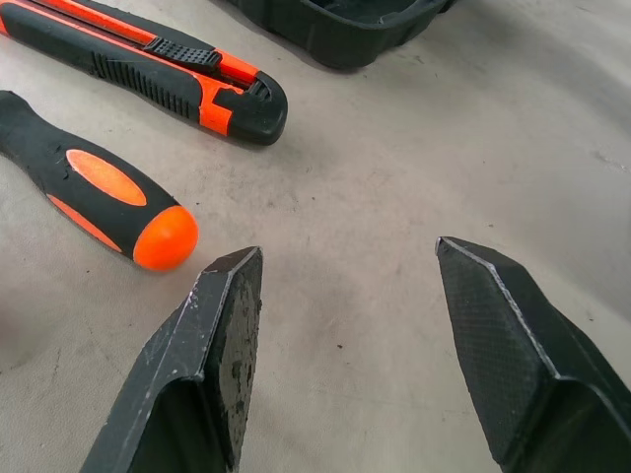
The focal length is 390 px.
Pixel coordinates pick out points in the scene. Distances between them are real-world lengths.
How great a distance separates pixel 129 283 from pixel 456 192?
14.3 centimetres

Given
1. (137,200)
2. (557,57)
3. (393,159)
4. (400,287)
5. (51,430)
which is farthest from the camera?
(557,57)

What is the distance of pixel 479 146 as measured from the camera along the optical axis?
0.207 metres

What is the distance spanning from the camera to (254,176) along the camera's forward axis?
15.0cm

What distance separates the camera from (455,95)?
0.228 meters

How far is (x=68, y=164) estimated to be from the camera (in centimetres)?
12.1

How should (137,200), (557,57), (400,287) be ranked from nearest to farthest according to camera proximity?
(137,200)
(400,287)
(557,57)

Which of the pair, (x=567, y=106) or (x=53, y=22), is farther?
(x=567, y=106)

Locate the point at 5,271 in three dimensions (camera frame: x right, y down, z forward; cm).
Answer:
(-8.6, 0.9, 10.6)

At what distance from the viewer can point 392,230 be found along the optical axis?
0.158m

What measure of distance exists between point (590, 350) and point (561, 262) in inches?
5.42

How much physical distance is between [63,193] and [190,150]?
4.6cm

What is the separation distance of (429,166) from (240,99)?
93mm

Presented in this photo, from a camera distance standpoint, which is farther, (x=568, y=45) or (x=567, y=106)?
(x=568, y=45)

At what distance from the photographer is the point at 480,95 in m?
0.236

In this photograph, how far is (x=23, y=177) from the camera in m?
0.122

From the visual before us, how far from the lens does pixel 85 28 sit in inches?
6.13

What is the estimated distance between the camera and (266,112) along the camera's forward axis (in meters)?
0.159

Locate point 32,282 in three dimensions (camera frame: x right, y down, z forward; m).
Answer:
(-0.079, 0.012, 0.107)

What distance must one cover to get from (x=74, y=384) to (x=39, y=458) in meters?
0.017

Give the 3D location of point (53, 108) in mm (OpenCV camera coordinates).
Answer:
(-95, -47, 139)

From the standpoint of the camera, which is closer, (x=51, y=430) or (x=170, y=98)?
(x=51, y=430)

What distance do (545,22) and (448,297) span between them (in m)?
0.346
